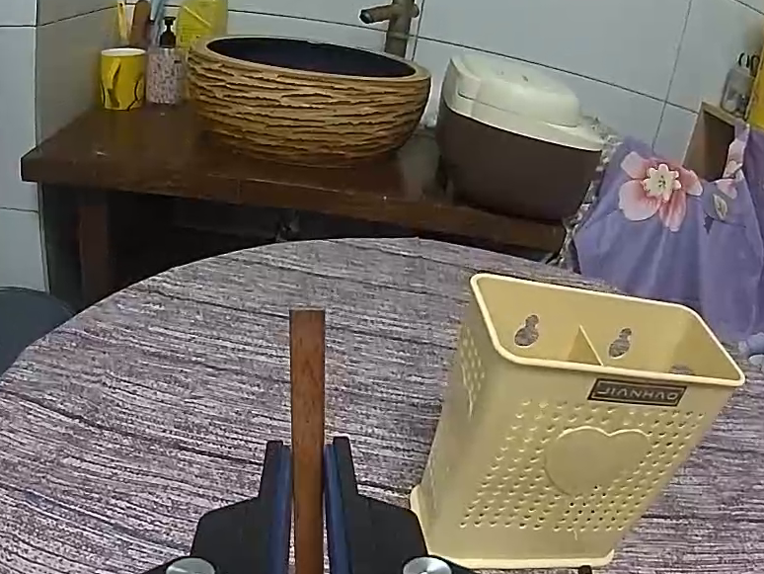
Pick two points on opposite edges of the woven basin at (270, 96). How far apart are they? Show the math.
Real size ≈ 34.0 cm
Opposite edges: (188, 88), (420, 116)
Size in pixels = √((420 - 188)² + (116 - 88)²) = 234 px
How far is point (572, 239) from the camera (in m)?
0.817
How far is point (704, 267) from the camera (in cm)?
76.7
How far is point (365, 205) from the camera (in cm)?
79.5
